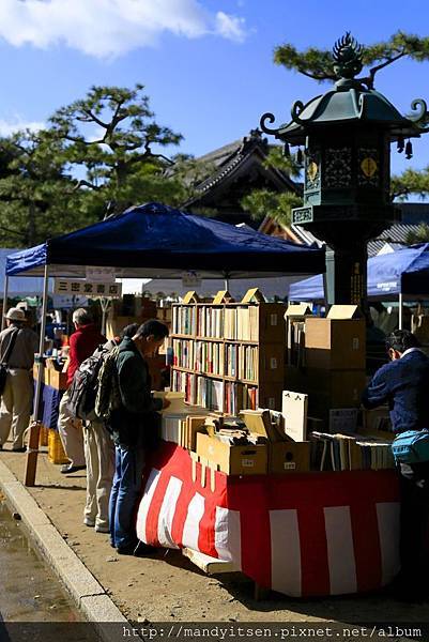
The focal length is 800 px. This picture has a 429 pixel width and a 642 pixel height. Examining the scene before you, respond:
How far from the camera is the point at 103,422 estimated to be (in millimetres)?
6168

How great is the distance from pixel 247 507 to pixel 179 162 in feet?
80.7

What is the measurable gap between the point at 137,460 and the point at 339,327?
179 centimetres

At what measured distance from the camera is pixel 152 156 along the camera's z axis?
1104 inches

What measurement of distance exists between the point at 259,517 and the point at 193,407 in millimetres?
2303

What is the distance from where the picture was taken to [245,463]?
15.5 feet

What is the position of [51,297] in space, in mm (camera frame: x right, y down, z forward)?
(-4648, -657, 22828)

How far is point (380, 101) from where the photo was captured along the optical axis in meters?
8.57

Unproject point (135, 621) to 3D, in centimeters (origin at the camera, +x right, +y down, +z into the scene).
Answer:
(-45, 172, 458)

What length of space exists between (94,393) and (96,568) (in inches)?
57.3

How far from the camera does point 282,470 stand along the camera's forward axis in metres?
4.86

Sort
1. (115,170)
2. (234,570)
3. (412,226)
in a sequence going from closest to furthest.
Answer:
(234,570) < (115,170) < (412,226)

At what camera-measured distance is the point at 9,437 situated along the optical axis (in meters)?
11.1

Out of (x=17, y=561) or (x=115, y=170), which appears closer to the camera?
(x=17, y=561)

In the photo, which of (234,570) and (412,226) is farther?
(412,226)

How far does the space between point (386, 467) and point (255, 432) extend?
2.83 feet

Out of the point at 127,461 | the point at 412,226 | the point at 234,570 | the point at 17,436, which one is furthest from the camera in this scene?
the point at 412,226

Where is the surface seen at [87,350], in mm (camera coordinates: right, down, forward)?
(-1346, 311, 8445)

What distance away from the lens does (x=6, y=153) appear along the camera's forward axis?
31.8m

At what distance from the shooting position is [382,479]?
5078 millimetres

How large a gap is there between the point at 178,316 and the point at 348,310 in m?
2.02

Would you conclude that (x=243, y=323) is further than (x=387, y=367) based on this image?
Yes

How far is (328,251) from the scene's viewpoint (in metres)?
8.98
